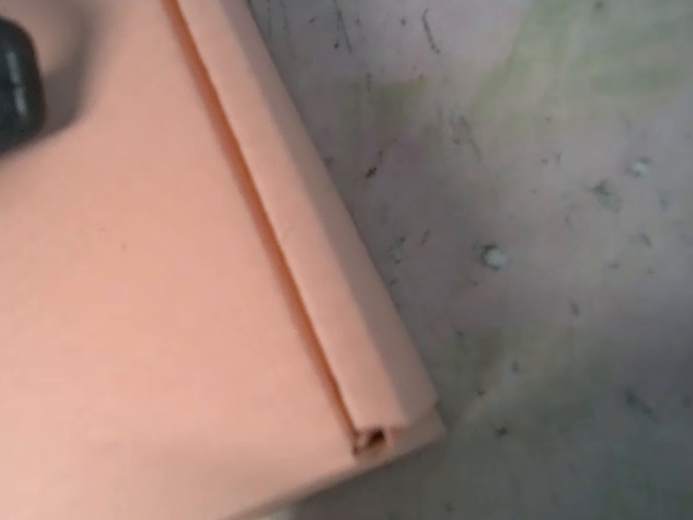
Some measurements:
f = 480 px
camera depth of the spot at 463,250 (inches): 3.9
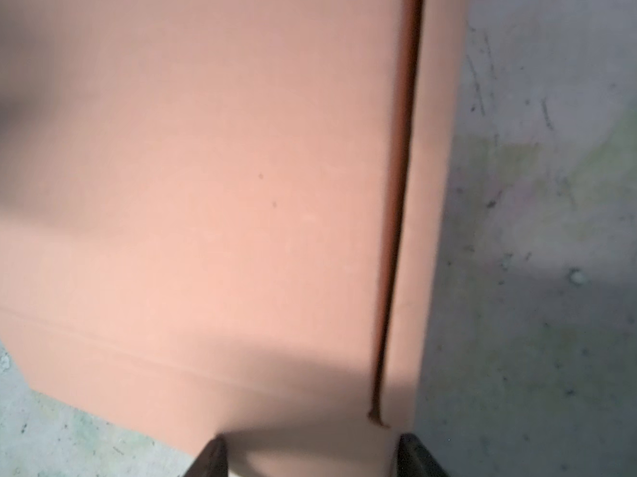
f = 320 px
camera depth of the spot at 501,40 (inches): 4.3
